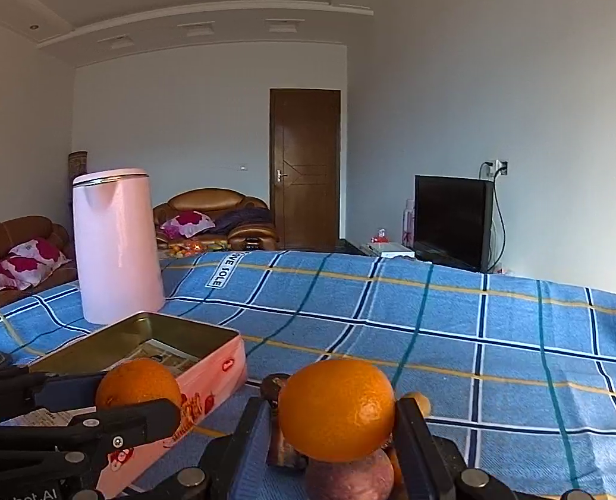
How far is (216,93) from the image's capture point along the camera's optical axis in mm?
4161

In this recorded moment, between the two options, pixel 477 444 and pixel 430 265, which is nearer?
pixel 477 444

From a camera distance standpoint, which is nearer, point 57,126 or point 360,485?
point 360,485

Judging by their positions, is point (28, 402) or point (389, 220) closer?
point (28, 402)

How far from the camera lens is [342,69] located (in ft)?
14.319

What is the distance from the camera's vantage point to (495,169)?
5.357 ft

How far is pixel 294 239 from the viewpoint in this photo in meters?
4.699

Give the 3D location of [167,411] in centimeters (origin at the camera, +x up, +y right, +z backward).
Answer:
(-7.0, -6.5, -14.5)

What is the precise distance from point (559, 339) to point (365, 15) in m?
4.036

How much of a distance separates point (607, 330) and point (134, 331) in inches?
22.81

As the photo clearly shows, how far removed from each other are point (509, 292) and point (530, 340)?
0.078 m

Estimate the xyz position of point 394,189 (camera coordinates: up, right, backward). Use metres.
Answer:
(0.538, 0.732, -3.067)

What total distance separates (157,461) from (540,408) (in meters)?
0.317

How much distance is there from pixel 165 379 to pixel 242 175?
4.433 meters

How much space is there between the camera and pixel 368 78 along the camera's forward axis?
3.567m

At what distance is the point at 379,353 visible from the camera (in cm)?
37.1

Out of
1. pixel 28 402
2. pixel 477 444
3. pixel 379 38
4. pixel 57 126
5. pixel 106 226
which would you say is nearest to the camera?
pixel 28 402

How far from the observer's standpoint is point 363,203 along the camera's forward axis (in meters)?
3.994

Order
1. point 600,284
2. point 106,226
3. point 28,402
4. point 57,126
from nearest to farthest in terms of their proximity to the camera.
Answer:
point 28,402, point 106,226, point 600,284, point 57,126

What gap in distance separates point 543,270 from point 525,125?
0.681 meters

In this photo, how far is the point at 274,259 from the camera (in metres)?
0.574

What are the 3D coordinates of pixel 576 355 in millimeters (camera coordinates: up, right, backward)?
(-111, 314, -330)

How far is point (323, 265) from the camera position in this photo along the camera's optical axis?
53.7 cm
